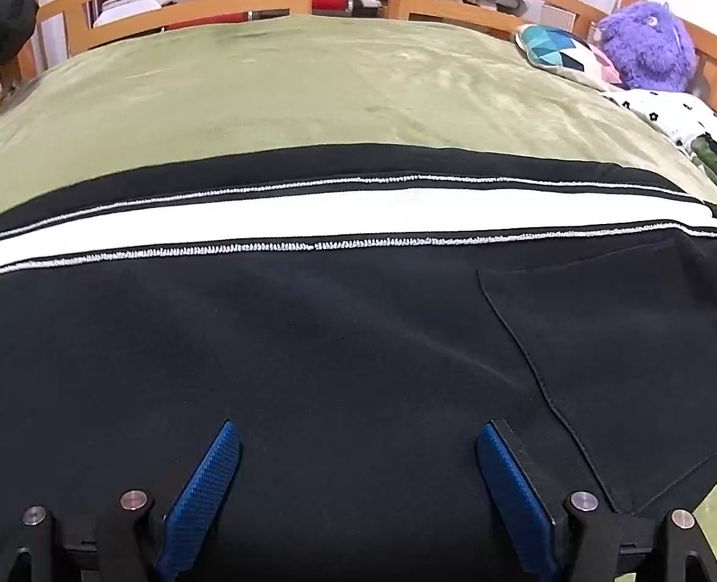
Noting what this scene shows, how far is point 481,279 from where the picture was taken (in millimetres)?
185

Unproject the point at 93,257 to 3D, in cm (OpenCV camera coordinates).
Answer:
(-15.9, -2.4, 18.7)

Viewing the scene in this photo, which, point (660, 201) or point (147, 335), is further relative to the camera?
point (660, 201)

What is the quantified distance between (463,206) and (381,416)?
0.132 metres

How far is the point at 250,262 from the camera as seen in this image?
186mm

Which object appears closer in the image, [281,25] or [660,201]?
[660,201]

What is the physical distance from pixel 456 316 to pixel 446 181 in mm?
93

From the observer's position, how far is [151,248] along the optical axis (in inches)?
7.49

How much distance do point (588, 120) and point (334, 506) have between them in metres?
0.641

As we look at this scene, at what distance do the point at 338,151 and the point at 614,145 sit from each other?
1.521 feet

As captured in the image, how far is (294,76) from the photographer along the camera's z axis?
0.469 metres

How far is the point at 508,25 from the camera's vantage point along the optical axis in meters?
0.928

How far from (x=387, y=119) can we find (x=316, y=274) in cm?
25.8

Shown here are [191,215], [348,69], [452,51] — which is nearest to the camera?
[191,215]

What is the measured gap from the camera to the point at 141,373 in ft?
0.498

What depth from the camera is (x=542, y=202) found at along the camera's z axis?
0.216 metres

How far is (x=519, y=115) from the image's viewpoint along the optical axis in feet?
1.452

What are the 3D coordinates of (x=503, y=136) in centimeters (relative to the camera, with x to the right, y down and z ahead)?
(16.0, -17.5, 37.6)

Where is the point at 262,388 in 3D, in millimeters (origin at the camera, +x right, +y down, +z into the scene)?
(-39, 40, 148)

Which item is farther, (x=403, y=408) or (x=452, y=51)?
(x=452, y=51)

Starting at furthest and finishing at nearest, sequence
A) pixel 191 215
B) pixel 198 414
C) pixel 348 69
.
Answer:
1. pixel 348 69
2. pixel 191 215
3. pixel 198 414

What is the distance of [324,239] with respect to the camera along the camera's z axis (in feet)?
0.645

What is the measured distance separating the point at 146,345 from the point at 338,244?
0.360 feet
